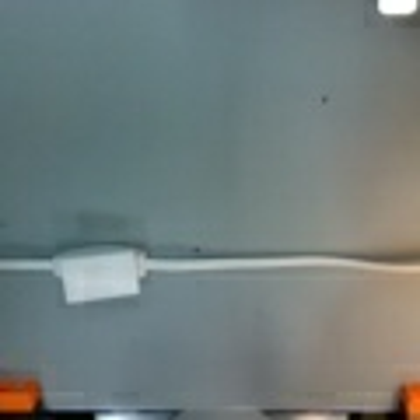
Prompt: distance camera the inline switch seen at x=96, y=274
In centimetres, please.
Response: 33

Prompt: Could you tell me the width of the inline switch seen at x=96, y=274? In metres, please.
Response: 0.03

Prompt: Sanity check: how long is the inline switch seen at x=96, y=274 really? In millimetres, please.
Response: 50

